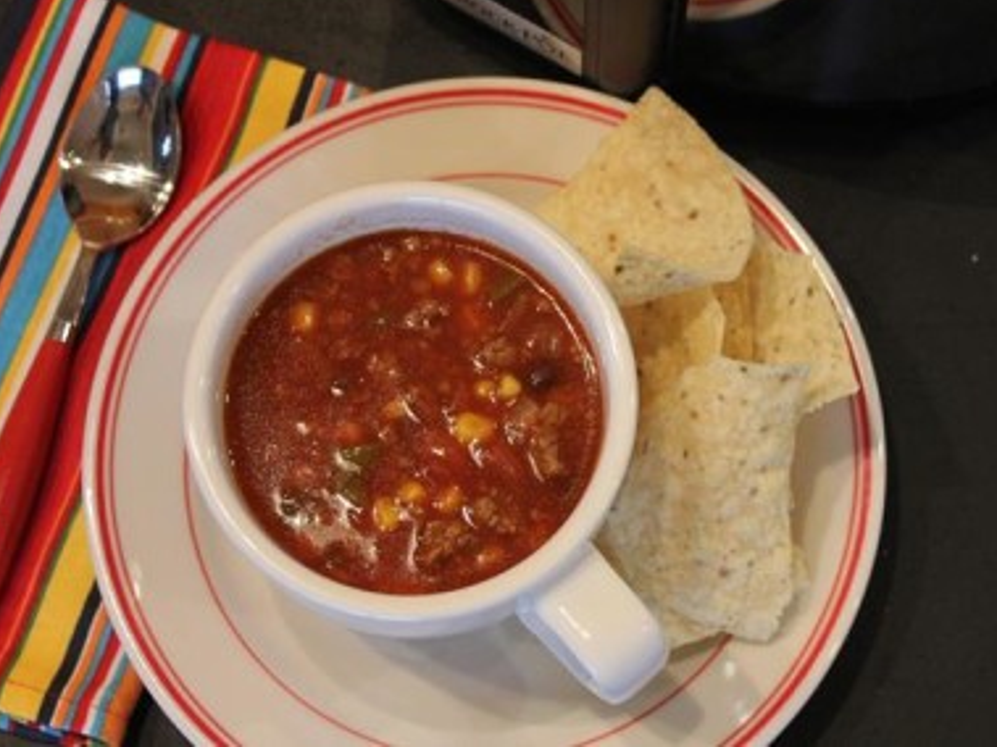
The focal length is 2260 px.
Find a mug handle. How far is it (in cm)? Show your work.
Position in the image: (598, 627)
Endpoints: (556, 579), (645, 682)
Apparent span = √((645 - 556)² + (682 - 579)²) = 136 px
Real span ≈ 3.5 cm
Depth = focal length × real span / apparent span = 2260 × 3.5 / 136 = 58.2 cm
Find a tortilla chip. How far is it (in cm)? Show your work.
Position in the image: (714, 501)
Endpoints: (695, 637), (732, 361)
Apparent span = √((732 - 695)² + (637 - 361)²) = 278 px
Real span ≈ 7.8 cm
Depth = focal length × real span / apparent span = 2260 × 7.8 / 278 = 63.4 cm
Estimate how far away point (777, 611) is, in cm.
63.6
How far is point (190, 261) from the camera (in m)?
0.68
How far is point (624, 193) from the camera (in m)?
0.66
